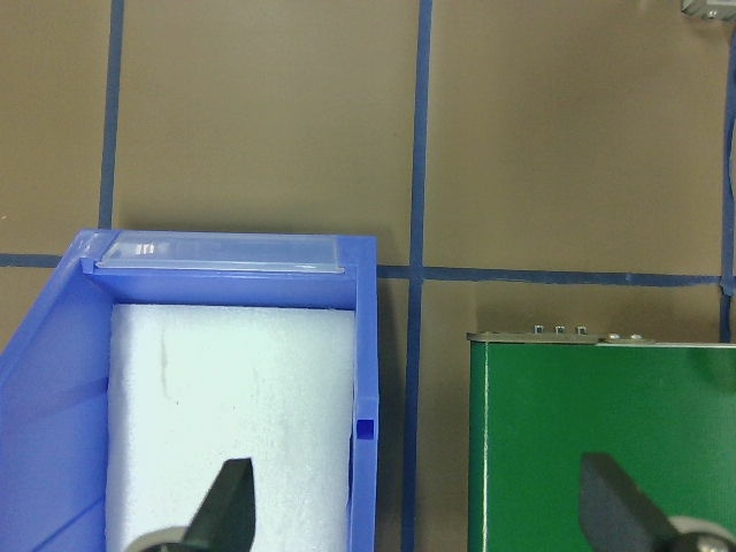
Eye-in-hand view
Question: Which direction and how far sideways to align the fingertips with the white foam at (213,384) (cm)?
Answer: left: 12.5

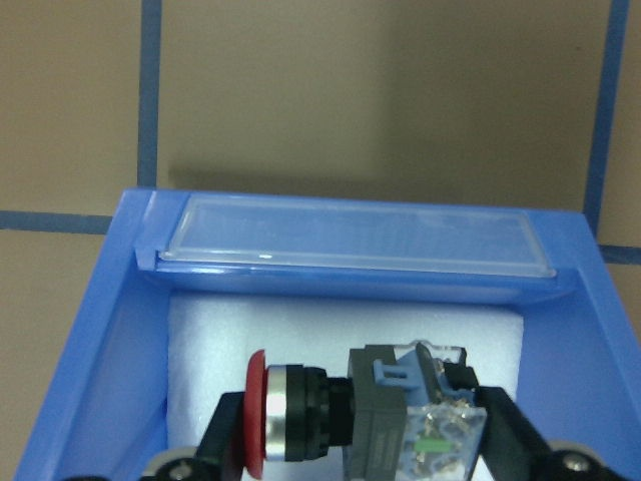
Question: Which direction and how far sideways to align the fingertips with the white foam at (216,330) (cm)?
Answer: left: 6.8

